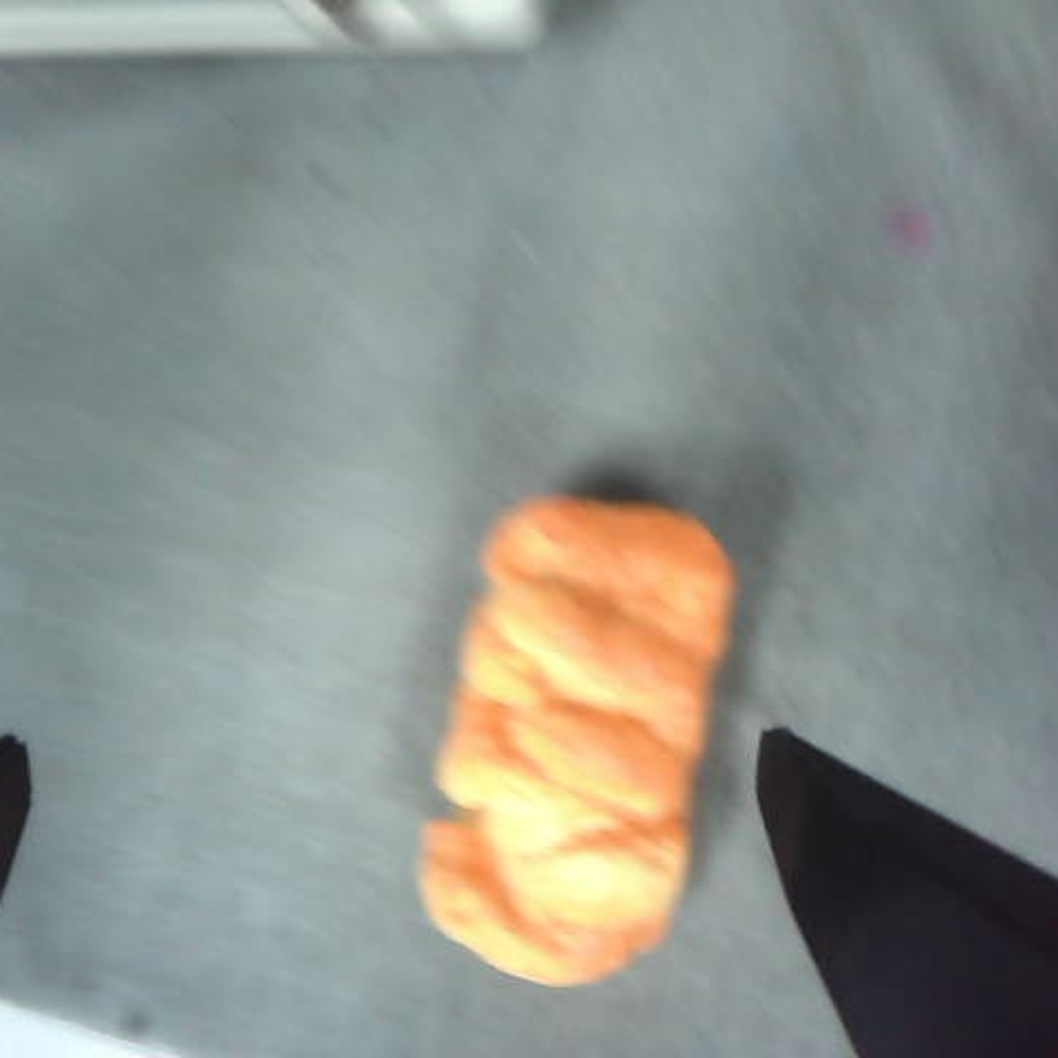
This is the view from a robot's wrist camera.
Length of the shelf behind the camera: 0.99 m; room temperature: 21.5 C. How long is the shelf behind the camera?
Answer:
0.99 m
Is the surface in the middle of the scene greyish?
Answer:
Yes, the surface is a greyish colour.
9 cm of clearance, enough for the bread @ [578, 739]? Reply YES or NO.
Answer:
YES
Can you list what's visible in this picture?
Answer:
A bread-like loaf, dark gripper fingers, a grey surface, a small pinkish spot, and a whitish edge at the top
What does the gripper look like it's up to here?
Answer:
Probably reaching to pick something up
